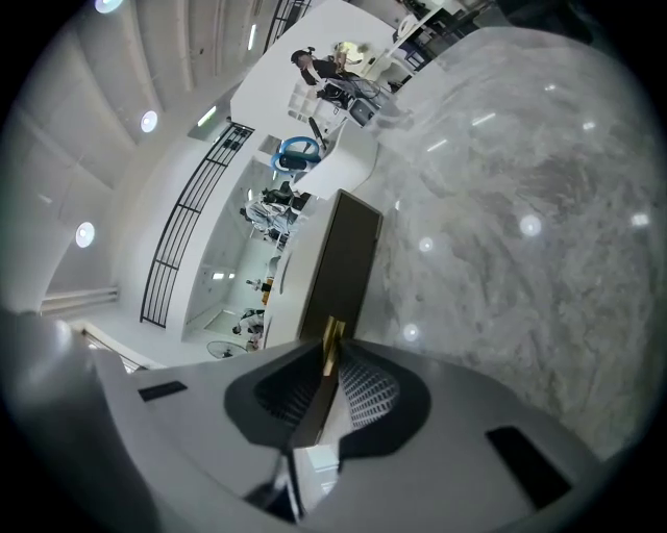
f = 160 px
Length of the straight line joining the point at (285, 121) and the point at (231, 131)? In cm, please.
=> 217.4
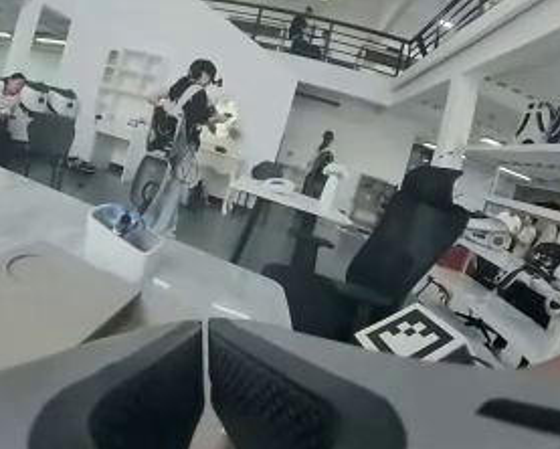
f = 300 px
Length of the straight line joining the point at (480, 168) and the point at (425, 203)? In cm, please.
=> 597.4
